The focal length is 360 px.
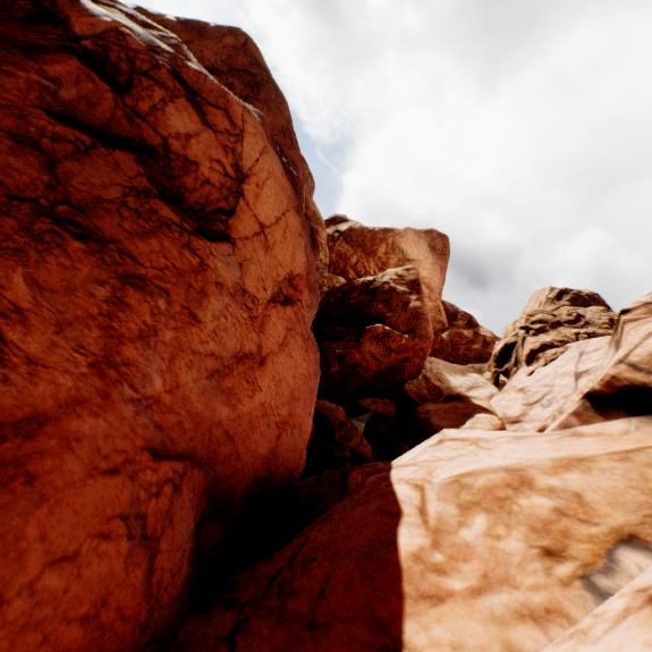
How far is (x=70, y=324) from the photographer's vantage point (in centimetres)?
535

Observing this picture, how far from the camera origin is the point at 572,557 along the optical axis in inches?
199

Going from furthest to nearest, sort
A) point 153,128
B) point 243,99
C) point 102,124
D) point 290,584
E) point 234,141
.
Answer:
point 243,99, point 234,141, point 153,128, point 102,124, point 290,584

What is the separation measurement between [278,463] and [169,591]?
194 inches

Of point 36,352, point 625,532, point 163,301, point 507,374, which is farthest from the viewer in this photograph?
point 507,374

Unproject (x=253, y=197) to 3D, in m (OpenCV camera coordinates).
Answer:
(-2.35, -4.20, 11.86)

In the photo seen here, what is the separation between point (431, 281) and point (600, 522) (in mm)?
42681

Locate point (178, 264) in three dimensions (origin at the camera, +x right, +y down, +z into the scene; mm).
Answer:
(-3225, -1355, 8056)

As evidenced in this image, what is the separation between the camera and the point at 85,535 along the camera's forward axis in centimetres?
441

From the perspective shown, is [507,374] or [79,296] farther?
[507,374]

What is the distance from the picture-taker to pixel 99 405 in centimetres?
522

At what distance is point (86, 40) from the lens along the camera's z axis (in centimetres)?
923

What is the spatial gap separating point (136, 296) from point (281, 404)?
5.77m

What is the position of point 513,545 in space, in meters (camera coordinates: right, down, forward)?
(2.84, 3.32, 5.45)

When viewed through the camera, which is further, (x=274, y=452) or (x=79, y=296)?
(x=274, y=452)

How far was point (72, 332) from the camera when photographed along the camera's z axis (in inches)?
209

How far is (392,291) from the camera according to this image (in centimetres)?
3057

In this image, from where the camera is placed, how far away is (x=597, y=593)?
4.58 m

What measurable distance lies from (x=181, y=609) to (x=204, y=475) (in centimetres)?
228

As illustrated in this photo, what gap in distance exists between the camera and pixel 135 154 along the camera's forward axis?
30.2ft

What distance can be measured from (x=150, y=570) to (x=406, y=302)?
88.1 feet

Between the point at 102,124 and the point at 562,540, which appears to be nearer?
the point at 562,540

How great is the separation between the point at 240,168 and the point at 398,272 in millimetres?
22323
